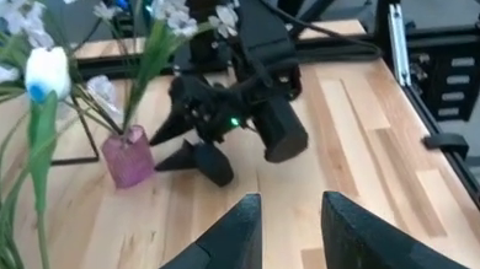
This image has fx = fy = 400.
Operator: From this photo, how wide is the purple vase at pixel <126, 149>? A rough figure will do.
Robot: 63 mm.
Operator: Which object has the greater depth, the white tulip at pixel <47, 77> or the purple vase at pixel <126, 149>?
Robot: The purple vase.
